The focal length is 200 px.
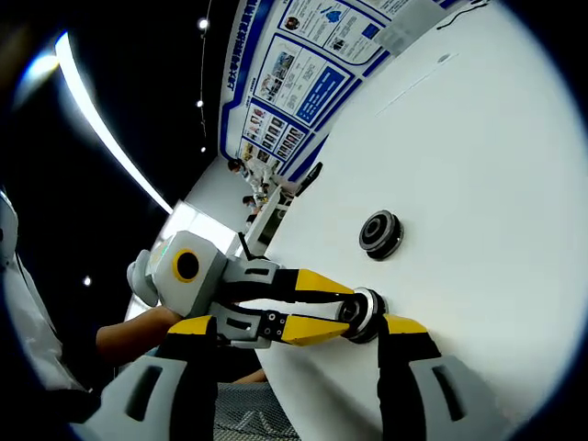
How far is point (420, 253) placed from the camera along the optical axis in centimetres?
12.5

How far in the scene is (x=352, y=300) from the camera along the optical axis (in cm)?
13.6

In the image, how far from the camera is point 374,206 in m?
0.220

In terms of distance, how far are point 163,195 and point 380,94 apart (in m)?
4.318

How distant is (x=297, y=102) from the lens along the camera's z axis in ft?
7.371

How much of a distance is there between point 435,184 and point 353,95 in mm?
2340

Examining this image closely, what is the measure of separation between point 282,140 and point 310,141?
50.5 cm

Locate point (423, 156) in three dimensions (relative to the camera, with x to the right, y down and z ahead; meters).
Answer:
(0.138, -0.078, 0.172)

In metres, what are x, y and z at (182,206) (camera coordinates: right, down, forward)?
(-2.635, -0.490, 3.872)

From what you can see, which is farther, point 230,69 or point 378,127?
point 230,69

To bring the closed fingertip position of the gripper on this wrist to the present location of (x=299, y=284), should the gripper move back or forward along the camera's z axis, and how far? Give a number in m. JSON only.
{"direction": "forward", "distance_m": 0.024}

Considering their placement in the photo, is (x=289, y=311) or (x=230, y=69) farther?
(x=230, y=69)

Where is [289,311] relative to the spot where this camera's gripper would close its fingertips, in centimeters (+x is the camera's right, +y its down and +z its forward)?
(-1.6, 6.3, 14.3)

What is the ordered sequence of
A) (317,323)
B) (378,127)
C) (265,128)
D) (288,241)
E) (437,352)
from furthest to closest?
(265,128)
(288,241)
(378,127)
(317,323)
(437,352)

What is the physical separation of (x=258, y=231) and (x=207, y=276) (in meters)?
1.915

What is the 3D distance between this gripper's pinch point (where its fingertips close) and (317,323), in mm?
11

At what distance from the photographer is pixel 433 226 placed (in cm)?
12.4

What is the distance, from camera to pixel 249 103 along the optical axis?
8.285 ft

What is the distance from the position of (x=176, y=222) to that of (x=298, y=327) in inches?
178.91

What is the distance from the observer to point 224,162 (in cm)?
433.5

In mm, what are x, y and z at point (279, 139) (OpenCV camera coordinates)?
(-304, -1506, 3059)

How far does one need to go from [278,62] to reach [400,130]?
2.394m

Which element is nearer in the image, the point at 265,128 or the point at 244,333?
the point at 244,333

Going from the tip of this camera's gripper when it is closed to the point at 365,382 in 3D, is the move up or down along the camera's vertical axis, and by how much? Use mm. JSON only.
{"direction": "down", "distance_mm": 46}

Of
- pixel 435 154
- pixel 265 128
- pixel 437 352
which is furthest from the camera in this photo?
pixel 265 128

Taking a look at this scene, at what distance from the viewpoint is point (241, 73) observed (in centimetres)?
200.1

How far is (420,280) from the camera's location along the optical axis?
0.367ft
